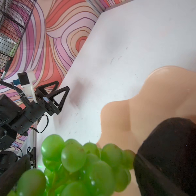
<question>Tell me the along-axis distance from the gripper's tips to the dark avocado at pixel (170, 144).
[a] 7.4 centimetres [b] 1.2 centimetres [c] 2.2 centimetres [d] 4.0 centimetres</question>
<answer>c</answer>
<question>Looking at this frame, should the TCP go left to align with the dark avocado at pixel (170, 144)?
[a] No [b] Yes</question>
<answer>a</answer>
